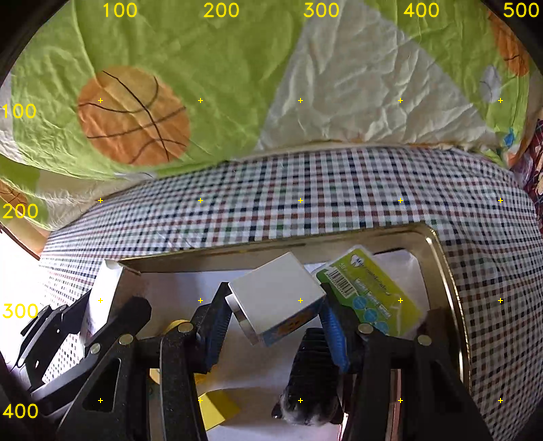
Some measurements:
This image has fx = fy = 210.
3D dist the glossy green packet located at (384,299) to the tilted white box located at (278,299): 71 millimetres.
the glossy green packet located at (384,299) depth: 113 millimetres.
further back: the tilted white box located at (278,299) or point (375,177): Point (375,177).
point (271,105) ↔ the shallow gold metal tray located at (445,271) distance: 217 millimetres.
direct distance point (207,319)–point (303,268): 52 millimetres.
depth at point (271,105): 189 millimetres.
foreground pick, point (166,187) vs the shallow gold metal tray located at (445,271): The shallow gold metal tray located at (445,271).
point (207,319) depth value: 83 millimetres.
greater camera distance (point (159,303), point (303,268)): Point (159,303).
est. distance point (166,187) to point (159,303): 187 millimetres.
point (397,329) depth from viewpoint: 102 millimetres.
